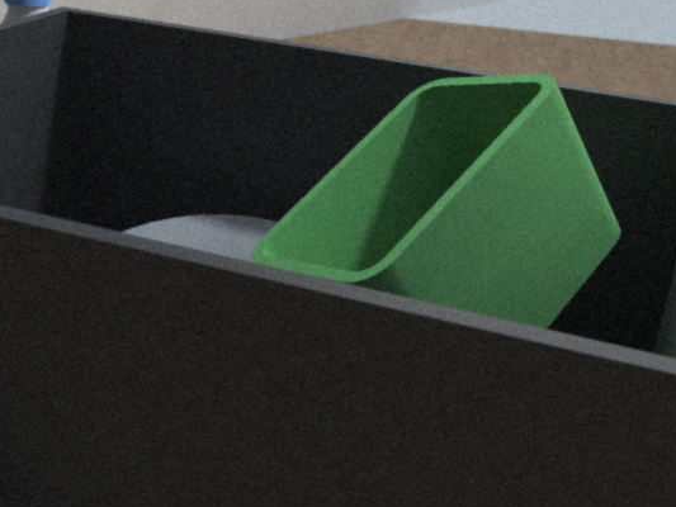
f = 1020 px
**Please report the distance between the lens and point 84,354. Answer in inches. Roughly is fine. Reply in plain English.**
Roughly 13 inches from the viewpoint.

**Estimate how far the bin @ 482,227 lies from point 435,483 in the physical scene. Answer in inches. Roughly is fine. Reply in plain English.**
The distance is about 5 inches.

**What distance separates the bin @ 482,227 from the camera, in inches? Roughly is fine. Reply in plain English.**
That's 16 inches.

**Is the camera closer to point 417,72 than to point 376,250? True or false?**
false

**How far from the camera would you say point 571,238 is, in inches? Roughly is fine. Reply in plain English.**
The camera is 18 inches from point 571,238.

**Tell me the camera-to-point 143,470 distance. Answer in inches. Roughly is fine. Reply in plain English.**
I'd estimate 14 inches.

